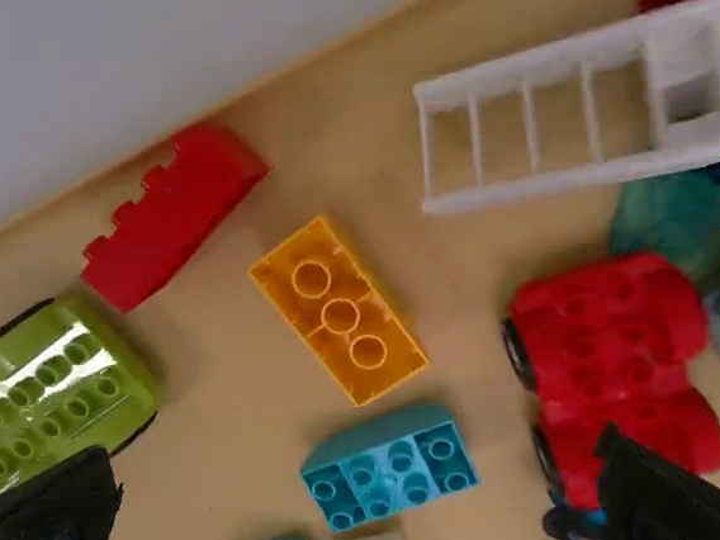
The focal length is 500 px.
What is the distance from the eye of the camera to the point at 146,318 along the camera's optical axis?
7.86 inches

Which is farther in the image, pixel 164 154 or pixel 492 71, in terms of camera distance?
pixel 164 154

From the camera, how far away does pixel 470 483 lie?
192 millimetres

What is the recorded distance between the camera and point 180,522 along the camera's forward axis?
0.225 meters

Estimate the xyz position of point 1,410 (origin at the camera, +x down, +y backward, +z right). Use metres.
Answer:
(0.054, -0.186, -0.138)

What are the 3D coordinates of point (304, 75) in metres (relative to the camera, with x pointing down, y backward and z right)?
(-0.067, -0.172, -0.019)

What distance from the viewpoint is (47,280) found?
0.196m

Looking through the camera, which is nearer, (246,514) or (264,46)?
(264,46)

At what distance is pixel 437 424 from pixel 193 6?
17.3cm

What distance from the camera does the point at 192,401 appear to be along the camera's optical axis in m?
0.208

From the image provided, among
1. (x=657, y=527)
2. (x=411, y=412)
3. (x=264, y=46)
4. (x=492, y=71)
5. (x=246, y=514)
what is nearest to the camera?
(x=657, y=527)

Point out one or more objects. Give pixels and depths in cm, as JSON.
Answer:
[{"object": "white ladder", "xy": [699, 147], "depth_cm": 12.9}, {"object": "green car", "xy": [45, 398], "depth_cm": 18.2}]

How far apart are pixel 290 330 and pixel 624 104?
0.145m

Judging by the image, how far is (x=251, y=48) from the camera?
175 mm

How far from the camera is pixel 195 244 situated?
176 millimetres

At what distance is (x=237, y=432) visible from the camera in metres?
0.212

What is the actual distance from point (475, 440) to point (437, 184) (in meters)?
0.108

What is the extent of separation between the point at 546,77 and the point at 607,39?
0.018m
